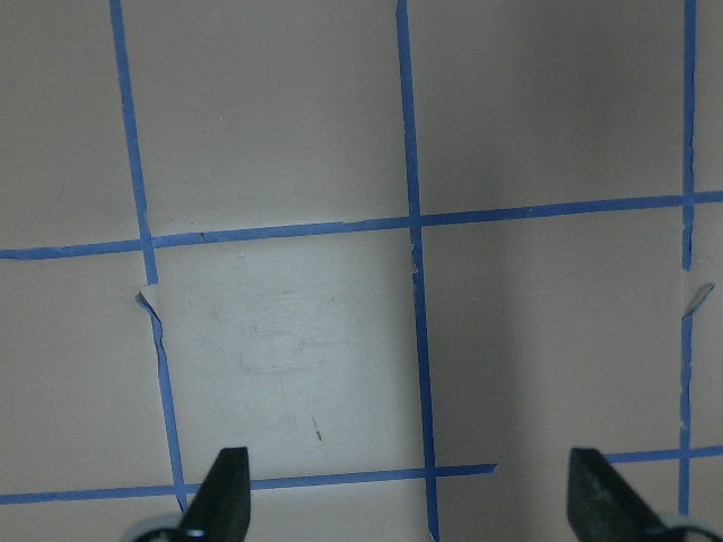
**Question:** The spot at pixel (642,290) closer than 30 inches to the lens?
**Answer:** Yes

**Question:** So how far away from us is the spot at pixel (95,54) in this picture? Reply in plain English.
**Answer:** In this image, the depth of the spot at pixel (95,54) is roughly 17.6 inches.

**Question:** Report the depth value at the spot at pixel (689,364). Reply in plain English.
**Answer:** The spot at pixel (689,364) lies at roughly 19.0 inches from the camera.

**Question:** How far does the spot at pixel (35,99) lie from the point of view of this shot? Reply in plain English.
**Answer:** Relative to the camera, the spot at pixel (35,99) sits at a depth of 17.8 inches.

**Question:** Report the point-to-point distance between the spot at pixel (280,288) and the spot at pixel (633,270). Reply in plain English.
**Answer:** The real-world distance between the spot at pixel (280,288) and the spot at pixel (633,270) is approximately 12.6 inches.

**Question:** please estimate depth for the spot at pixel (418,523)
Reply in plain English.
**Answer:** Seen from the camera, the spot at pixel (418,523) lies at a depth of 20.0 inches.

**Question:** Range to the spot at pixel (280,288)? Reply in plain English.
**Answer:** The scene depth at the spot at pixel (280,288) is 18.7 inches.

**Question:** Quick one: depth of the spot at pixel (633,270)? Reply in plain English.
**Answer:** In this image, the depth of the spot at pixel (633,270) is roughly 18.5 inches.

